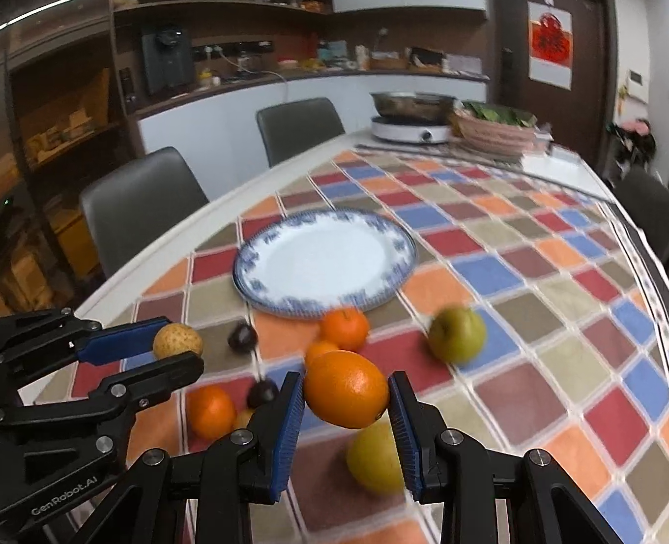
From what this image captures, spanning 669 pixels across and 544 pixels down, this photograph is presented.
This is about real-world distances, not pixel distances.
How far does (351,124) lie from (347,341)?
190.8 cm

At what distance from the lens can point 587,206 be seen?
18.62 inches

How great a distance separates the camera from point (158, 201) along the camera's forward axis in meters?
0.776

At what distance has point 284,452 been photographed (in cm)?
7.4

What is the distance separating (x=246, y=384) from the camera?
0.763ft

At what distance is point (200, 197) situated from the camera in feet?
2.857

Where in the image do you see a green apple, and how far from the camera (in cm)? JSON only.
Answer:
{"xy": [457, 335], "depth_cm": 20.8}

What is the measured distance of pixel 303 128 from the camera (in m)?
0.979

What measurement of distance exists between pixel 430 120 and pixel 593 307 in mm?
681

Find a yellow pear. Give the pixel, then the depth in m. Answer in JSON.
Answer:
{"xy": [374, 458], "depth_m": 0.140}

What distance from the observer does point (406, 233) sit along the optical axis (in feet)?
1.223

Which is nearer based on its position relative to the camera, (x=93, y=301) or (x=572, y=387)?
(x=572, y=387)

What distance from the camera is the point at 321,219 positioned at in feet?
1.414

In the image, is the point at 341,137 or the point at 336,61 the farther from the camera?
the point at 336,61

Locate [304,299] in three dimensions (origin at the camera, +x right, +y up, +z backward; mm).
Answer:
(-30, -27, -299)

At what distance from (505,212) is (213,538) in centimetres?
52.7

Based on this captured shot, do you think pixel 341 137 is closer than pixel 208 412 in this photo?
No

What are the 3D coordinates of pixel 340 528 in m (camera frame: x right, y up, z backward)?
(0.002, -0.156, -0.136)

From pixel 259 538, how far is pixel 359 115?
2.179 m
